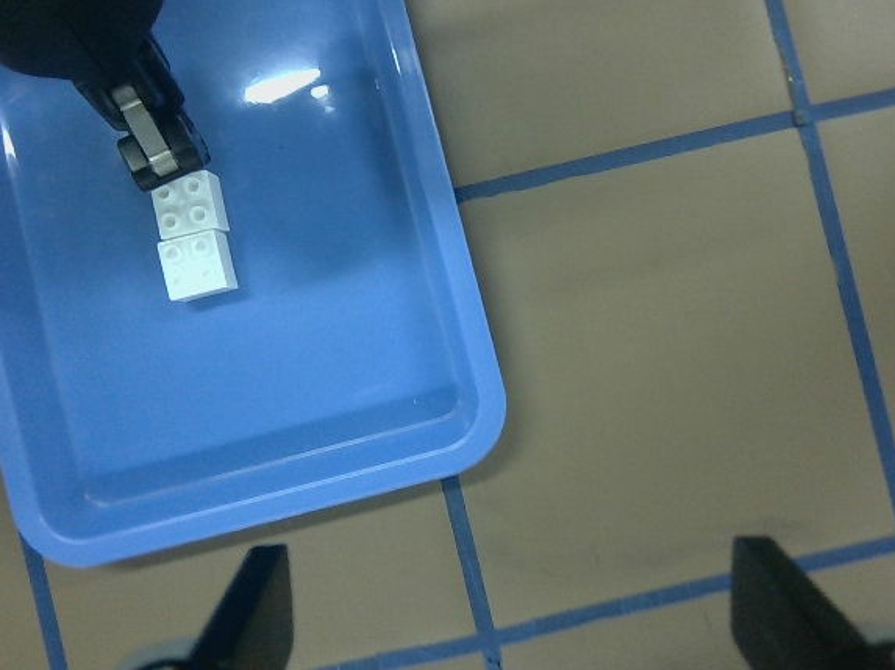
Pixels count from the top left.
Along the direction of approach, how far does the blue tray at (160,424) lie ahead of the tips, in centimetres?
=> 24.1
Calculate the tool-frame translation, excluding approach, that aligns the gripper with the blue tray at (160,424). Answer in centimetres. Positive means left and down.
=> [17.8, 3.9]
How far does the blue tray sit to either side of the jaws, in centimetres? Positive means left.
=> 17.8
